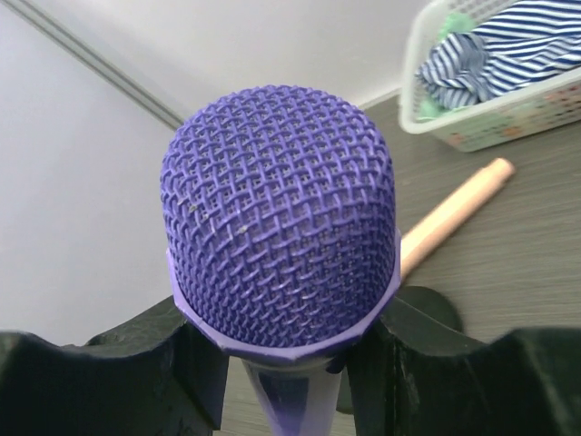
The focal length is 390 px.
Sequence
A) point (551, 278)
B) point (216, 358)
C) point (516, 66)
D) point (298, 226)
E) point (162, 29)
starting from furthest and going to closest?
point (162, 29), point (516, 66), point (551, 278), point (216, 358), point (298, 226)

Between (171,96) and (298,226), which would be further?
(171,96)

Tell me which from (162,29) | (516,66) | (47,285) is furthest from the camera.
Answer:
(162,29)

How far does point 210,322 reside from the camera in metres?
0.079

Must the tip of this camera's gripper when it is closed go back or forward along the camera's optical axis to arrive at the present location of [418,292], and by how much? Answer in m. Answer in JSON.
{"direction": "forward", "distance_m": 0.295}

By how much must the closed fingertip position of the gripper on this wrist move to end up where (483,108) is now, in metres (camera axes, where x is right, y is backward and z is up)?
(0.206, -0.263, 0.136)

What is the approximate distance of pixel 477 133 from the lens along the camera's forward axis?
474mm

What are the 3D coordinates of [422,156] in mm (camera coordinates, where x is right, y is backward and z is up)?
(197, -583, 91)

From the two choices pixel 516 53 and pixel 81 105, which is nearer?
pixel 516 53

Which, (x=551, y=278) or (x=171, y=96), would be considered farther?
(x=171, y=96)

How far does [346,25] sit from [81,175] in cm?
56.9

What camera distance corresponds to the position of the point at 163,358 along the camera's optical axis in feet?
0.228

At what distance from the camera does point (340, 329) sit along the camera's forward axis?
0.257 feet

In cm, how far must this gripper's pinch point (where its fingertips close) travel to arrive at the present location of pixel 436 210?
37.8

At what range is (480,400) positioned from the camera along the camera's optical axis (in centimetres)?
4.6

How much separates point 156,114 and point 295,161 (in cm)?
92.7

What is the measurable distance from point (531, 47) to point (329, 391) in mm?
506

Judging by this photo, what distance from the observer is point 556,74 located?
0.393 m

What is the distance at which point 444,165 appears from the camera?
54.3 cm

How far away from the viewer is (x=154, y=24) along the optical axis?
29.20 inches

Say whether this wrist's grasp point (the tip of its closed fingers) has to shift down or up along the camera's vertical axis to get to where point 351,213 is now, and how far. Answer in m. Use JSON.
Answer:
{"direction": "up", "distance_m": 0.021}

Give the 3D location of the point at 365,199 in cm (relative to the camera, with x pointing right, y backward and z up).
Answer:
(1.3, -6.9, 0.3)

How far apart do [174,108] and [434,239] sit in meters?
0.700

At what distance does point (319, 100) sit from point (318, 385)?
76 millimetres

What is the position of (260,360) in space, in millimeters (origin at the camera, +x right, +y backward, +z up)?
(-6, -81, -29)

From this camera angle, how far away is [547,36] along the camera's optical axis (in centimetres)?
45.2
